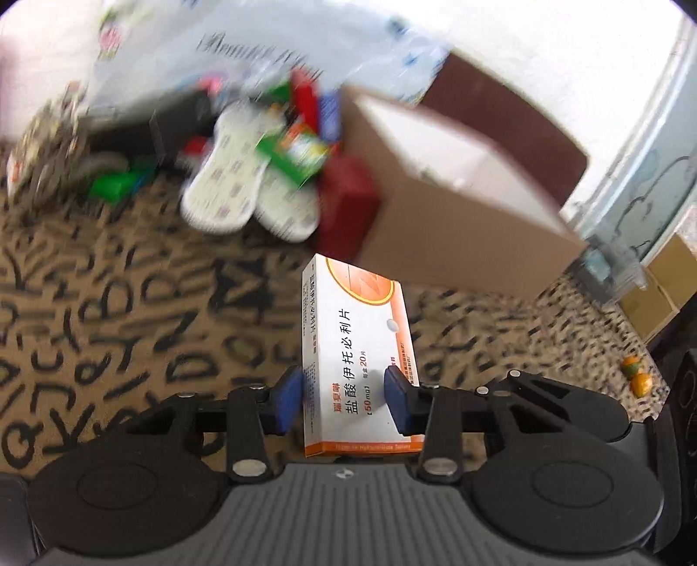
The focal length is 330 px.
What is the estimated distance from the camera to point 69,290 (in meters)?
0.170

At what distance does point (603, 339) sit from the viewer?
0.433 metres

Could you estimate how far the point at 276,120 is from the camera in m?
0.313

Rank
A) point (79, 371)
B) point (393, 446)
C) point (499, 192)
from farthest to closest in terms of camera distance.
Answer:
point (499, 192) > point (79, 371) > point (393, 446)

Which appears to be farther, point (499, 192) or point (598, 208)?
point (598, 208)

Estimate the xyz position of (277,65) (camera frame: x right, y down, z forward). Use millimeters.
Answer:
(-85, -295, 334)

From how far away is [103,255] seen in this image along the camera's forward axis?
200 millimetres

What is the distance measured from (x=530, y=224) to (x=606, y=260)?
41.3 centimetres

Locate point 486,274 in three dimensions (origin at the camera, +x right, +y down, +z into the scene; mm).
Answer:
(155, -21, 328)

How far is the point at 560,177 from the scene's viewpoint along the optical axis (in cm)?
56.8

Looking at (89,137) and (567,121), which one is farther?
(567,121)

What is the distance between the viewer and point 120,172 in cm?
23.5

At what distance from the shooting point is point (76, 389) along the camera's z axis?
0.135m

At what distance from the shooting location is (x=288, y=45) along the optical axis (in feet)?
1.031

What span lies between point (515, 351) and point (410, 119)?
35.0 centimetres

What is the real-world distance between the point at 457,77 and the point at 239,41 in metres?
0.313

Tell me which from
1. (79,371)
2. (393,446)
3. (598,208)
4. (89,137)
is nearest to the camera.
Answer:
(393,446)

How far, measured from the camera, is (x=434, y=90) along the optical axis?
39.8cm

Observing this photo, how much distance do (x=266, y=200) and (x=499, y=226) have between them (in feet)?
0.678

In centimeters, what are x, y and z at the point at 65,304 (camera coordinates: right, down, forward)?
(-19.4, 0.7, 16.3)

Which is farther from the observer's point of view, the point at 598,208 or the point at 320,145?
the point at 598,208

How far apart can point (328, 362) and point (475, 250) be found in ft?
0.719

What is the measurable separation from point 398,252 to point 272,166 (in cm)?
14.0
